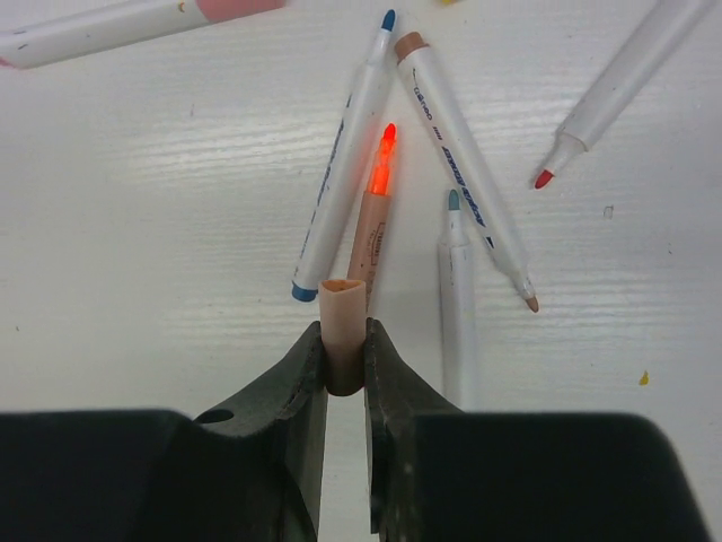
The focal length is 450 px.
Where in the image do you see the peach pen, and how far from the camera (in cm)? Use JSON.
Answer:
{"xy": [375, 220], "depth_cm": 17.0}

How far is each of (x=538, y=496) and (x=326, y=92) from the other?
163mm

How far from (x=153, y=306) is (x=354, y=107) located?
0.408 ft

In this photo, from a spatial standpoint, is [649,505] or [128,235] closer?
[649,505]

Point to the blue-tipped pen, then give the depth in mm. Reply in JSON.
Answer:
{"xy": [339, 171], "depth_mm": 168}

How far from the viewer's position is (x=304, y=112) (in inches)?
6.73

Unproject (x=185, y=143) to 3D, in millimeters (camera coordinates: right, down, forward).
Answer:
(-72, -53, 180)

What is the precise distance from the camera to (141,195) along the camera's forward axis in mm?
188

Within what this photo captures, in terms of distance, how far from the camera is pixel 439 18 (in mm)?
156

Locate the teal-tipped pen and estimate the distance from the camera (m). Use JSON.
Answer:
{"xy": [457, 294], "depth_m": 0.176}

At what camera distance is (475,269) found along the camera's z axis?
0.177 meters

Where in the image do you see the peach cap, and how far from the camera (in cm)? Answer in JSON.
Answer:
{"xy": [342, 298], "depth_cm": 11.9}

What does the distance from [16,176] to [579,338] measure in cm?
24.9

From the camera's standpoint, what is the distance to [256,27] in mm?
165

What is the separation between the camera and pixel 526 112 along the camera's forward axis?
0.525 ft

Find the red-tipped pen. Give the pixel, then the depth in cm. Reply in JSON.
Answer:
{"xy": [614, 90], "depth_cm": 15.1}

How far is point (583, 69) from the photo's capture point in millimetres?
154

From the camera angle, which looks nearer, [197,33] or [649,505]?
[649,505]

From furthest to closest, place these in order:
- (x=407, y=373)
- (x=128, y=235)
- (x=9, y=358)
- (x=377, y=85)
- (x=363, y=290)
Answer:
(x=9, y=358)
(x=128, y=235)
(x=377, y=85)
(x=363, y=290)
(x=407, y=373)

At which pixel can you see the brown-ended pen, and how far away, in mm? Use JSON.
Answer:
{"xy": [457, 147], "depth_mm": 161}

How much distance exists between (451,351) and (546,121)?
3.75 inches

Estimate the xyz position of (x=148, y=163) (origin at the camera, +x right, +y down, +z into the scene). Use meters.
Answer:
(-0.089, -0.046, 0.184)

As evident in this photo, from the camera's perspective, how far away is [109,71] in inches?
6.96
